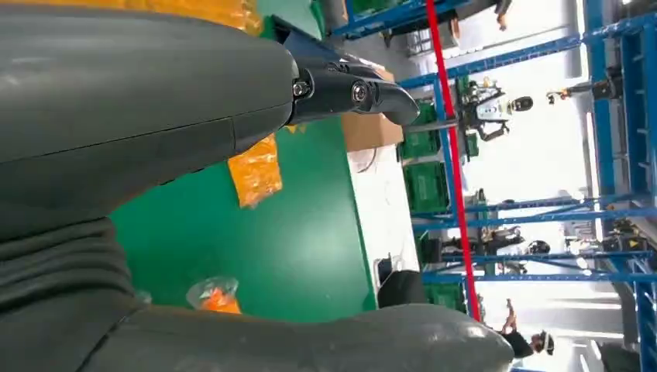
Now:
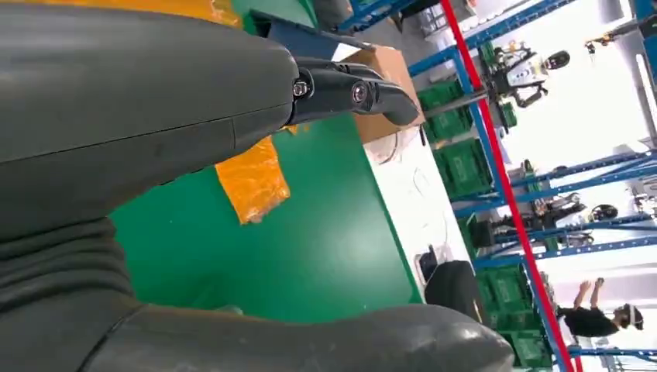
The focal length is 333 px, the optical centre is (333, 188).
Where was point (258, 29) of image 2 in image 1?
[276, 33]
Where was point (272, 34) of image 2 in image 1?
[288, 41]
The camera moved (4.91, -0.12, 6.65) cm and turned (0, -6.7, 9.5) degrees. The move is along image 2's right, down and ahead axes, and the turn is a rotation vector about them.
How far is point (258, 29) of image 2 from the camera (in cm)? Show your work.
Same point in image 1: (276, 33)
Lens distortion: small
With the camera's turn undone = (276, 33) rotated by (0, 6.7, -9.5) degrees = (291, 44)
Parallax in x = 291 - 258 = 33 px
Pixels from centre = 291 - 333 = -42 px
Depth = (focal length × move right - pixels from centre × move ahead) / parallax = (333 × 4.91 - (-42) × 6.65) / 33 = (1635.03 - (-279.3)) / 33 = 1914.33 / 33 = 58.0 cm
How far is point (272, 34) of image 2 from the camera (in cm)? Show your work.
Same point in image 1: (288, 41)
Lens distortion: small
With the camera's turn undone = (288, 41) rotated by (0, 6.7, -9.5) degrees = (304, 49)
Parallax in x = 304 - 272 = 32 px
Pixels from centre = 304 - 333 = -29 px
Depth = (focal length × move right - pixels from centre × move ahead) / parallax = (333 × 4.91 - (-29) × 6.65) / 32 = (1635.03 - (-192.85)) / 32 = 1827.88 / 32 = 57.1 cm
